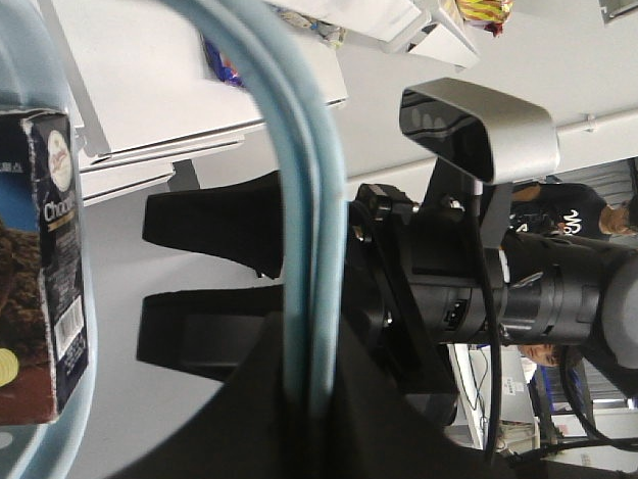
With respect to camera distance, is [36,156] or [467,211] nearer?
[36,156]

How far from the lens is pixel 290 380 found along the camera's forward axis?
8.7 cm

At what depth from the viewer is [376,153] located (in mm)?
1378

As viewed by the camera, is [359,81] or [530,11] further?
[359,81]

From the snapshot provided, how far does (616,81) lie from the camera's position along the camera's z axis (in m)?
1.147

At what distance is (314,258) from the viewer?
3.56 inches

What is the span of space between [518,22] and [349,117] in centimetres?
46.1

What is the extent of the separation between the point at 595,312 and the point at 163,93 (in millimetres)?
492

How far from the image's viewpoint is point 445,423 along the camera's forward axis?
0.189 meters

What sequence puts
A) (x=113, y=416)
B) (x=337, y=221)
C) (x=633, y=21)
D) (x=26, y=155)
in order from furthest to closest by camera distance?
(x=113, y=416), (x=633, y=21), (x=26, y=155), (x=337, y=221)

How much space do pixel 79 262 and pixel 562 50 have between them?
4.024 ft

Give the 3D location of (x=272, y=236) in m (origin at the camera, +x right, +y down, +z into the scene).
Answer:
(-0.025, -0.002, 0.266)

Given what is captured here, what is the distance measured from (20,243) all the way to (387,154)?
124.6 centimetres

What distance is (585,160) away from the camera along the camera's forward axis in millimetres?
1228

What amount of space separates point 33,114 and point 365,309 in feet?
0.466

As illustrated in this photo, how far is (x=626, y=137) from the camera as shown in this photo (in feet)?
3.855

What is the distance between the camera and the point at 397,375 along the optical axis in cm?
18.9

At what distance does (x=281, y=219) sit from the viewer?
26.3cm

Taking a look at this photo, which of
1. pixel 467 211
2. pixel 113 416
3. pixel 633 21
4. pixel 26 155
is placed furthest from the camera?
pixel 113 416

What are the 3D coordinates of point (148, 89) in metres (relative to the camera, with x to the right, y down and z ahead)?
(-0.189, -0.167, 0.550)

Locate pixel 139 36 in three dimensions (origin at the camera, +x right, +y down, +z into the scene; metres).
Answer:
(-0.201, -0.228, 0.553)

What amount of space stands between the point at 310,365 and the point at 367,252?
0.422ft

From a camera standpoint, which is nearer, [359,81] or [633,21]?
[633,21]
